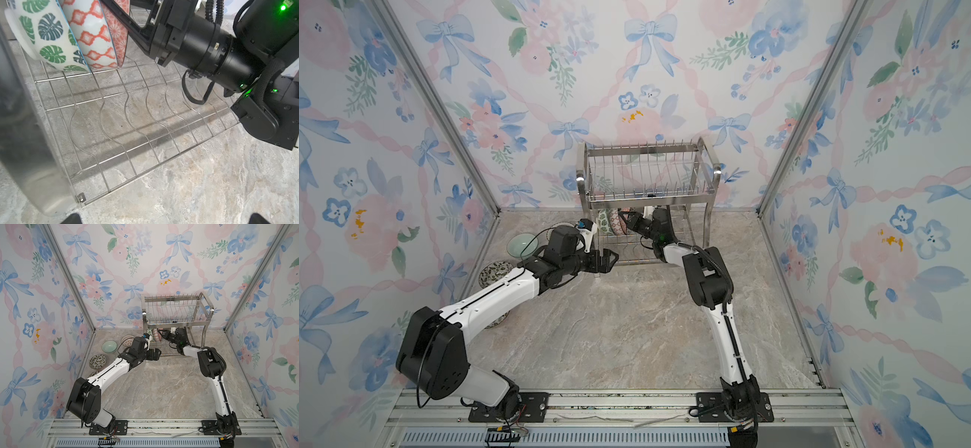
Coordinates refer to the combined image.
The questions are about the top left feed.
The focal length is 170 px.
What move in the plane normal to the approach direction makes the tool tip face the coral bowl at pixel (116,26) head-on in metres? Reply in plain English. Answer: 0.059 m to the left and 0.091 m up, then it's aligned.
Under 0.1 m from my fingertips to the green-leaf bowl at pixel (41,23)? Answer: No
how far is the red lattice bowl at pixel (87,26) off the gripper centerline, left or right in metres? Tell me briefly. Answer: My estimate is 0.087 m to the left.
